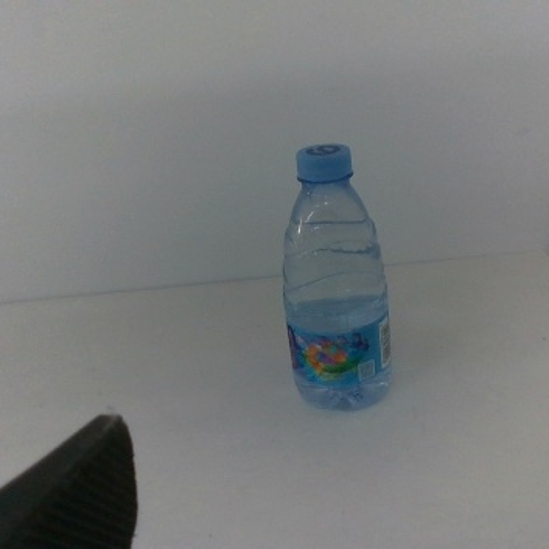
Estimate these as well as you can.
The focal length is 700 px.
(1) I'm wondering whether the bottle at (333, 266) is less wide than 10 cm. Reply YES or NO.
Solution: YES
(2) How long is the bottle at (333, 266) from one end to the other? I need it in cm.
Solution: Roughly 16.5 cm
